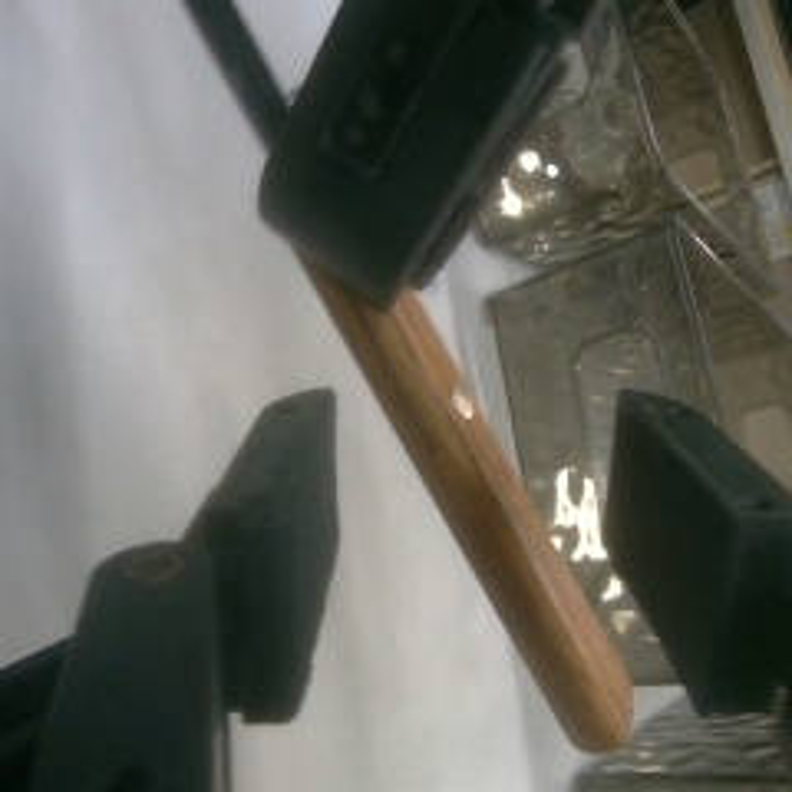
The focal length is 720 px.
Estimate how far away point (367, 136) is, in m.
0.087
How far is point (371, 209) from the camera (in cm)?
9.1
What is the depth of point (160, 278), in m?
0.159
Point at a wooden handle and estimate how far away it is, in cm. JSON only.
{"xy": [470, 476], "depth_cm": 10.9}
